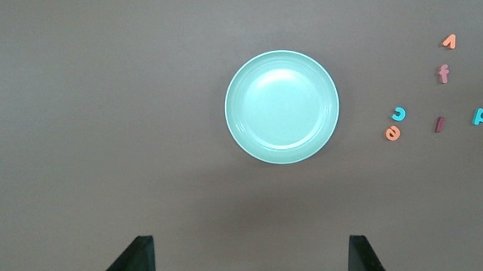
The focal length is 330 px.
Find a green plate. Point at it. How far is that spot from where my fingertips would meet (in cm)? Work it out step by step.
Where the fingertips would meet: pixel (252, 243), depth ≈ 16.4 cm
Green plate: pixel (281, 107), depth ≈ 58.8 cm
Ahead = object depth - fingertip depth = 58.8 - 16.4 = 42.4 cm
Right of the fingertips ≈ 2.4 cm
Down from the fingertips ≈ -8.3 cm
Straight-line distance = √(ahead² + right² + down²) = √(42.4² + 2.4² + (-8.3)²) = 43.3 cm
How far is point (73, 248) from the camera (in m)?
0.613
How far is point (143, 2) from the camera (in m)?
0.569
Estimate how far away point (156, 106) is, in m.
0.589
